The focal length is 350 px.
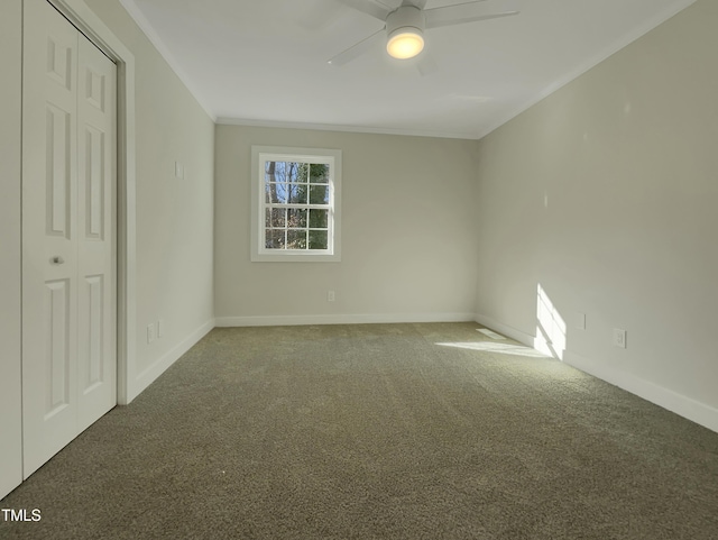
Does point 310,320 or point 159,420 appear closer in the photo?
point 159,420

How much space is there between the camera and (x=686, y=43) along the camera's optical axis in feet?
6.89

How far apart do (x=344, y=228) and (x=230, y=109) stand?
1862mm

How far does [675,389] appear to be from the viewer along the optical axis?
2.15 metres

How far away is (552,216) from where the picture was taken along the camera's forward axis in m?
3.26

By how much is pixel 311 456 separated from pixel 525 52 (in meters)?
3.15

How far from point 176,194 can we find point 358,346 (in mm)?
2139

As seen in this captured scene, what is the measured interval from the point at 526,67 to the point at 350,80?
4.92ft

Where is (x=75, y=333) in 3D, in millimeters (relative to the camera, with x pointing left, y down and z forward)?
(1398, 316, 1739)

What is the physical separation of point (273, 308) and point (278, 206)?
4.23ft

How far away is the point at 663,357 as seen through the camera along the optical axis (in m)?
2.23

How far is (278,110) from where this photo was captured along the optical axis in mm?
3916

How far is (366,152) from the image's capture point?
4504mm

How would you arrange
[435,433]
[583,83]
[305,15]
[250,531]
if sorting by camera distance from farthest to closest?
[583,83] → [305,15] → [435,433] → [250,531]

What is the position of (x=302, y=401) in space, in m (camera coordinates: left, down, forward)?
(0.36, 0.83, 2.22)

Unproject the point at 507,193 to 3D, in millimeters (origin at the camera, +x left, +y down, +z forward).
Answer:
(-1697, -871, 4023)

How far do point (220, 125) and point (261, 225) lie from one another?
1270mm

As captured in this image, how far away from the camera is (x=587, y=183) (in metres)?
2.85

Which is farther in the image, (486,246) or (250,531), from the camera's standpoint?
(486,246)

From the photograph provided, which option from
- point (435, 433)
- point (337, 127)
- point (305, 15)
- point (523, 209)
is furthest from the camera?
point (337, 127)

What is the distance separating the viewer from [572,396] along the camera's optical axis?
7.70ft

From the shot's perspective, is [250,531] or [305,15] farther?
[305,15]

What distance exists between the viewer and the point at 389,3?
2.09 metres
